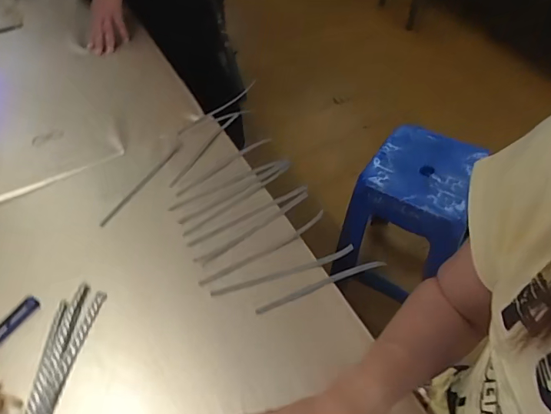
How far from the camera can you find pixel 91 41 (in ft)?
3.116

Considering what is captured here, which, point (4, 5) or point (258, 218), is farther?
point (4, 5)

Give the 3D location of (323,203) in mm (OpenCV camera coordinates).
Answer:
(189, -14, 1677)

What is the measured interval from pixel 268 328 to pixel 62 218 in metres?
0.350

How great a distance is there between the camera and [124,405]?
0.456 metres

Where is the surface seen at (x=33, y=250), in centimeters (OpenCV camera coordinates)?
(-32.3, 5.8, 57.4)

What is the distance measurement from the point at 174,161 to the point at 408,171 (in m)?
0.578

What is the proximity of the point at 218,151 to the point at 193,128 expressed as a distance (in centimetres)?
8.3

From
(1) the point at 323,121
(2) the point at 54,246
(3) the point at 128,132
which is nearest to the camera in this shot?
(2) the point at 54,246

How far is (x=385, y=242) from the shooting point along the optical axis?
1.474 metres

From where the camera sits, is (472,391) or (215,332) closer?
(472,391)

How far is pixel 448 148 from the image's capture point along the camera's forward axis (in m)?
1.010

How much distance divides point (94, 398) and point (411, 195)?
29.04 inches

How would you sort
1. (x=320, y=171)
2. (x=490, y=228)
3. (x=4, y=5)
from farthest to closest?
1. (x=320, y=171)
2. (x=4, y=5)
3. (x=490, y=228)

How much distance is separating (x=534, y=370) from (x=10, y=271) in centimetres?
58.3

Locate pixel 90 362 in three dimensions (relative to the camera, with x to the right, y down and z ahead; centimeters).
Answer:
(-21.1, 17.8, 49.1)

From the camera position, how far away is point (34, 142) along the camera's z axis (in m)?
0.750

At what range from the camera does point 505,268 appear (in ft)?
0.900

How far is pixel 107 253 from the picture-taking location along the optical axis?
0.578m

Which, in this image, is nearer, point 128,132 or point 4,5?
point 128,132

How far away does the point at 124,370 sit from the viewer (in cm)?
47.9

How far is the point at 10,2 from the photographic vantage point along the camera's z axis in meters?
1.043

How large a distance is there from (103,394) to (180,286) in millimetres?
145
